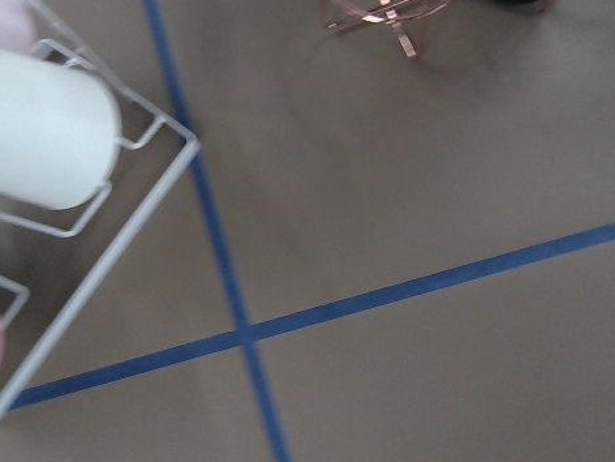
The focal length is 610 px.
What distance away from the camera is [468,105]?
39.1 cm

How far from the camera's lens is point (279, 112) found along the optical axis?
15.80 inches

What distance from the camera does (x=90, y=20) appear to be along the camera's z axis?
0.427 m

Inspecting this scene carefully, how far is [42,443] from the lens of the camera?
14.76 inches

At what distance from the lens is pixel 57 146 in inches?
10.92

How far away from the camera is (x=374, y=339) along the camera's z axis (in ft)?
1.212

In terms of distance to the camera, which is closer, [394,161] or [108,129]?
[108,129]

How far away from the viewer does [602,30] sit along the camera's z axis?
0.393 metres

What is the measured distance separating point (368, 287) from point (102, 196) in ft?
0.603

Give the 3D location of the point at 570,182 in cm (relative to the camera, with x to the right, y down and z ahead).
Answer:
(16.1, -3.0, 37.7)

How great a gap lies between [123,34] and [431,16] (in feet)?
0.707

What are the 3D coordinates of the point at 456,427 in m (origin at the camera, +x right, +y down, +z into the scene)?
(0.086, 0.113, 0.357)

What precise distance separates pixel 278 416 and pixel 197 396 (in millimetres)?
51

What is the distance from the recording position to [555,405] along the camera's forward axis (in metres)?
0.355

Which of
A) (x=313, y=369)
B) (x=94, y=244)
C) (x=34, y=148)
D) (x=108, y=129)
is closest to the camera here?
(x=34, y=148)

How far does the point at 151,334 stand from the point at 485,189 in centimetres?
22.7

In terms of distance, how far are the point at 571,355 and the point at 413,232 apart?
0.113 m

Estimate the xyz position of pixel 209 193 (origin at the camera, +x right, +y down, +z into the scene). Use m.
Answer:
(-0.065, -0.024, 0.395)

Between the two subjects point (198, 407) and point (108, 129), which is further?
point (198, 407)

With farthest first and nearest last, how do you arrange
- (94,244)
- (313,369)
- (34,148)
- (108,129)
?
(94,244)
(313,369)
(108,129)
(34,148)

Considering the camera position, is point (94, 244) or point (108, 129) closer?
point (108, 129)

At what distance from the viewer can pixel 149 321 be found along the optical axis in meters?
0.383

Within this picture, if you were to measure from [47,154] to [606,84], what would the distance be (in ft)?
1.094
